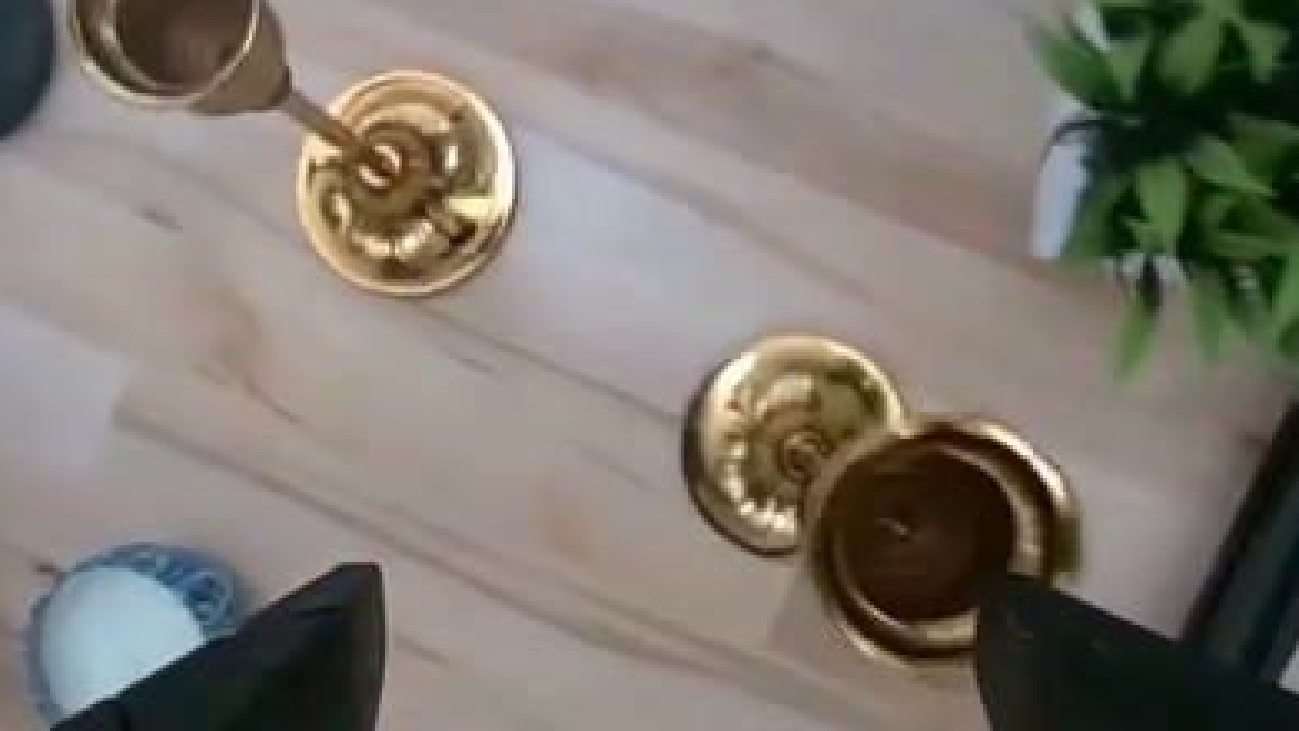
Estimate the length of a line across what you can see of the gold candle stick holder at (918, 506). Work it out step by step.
Real span ≈ 6.2 cm
Edge pixels: (820, 609), (919, 417)
Apparent span = √((919 - 820)² + (609 - 417)²) = 216 px
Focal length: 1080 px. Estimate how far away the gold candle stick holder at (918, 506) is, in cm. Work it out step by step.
Depth = focal length · real span / apparent span = 1080 · 6.2 / 216 = 31.0 cm
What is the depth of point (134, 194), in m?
0.33
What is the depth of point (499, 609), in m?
0.32
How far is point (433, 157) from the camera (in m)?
0.31
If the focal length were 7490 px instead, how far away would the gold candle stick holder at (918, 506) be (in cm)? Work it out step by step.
Depth = focal length · real span / apparent span = 7490 · 6.2 / 216 = 215.0 cm
